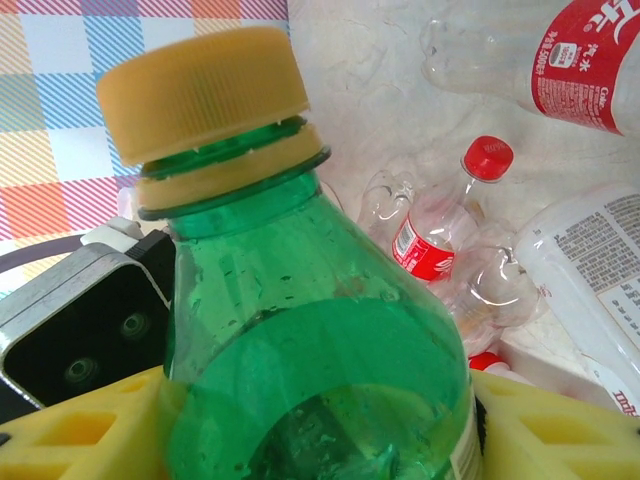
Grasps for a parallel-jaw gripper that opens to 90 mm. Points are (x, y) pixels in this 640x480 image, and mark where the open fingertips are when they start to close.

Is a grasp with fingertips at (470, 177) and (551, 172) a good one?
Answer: Yes

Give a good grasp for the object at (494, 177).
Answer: [[502, 119], [506, 195]]

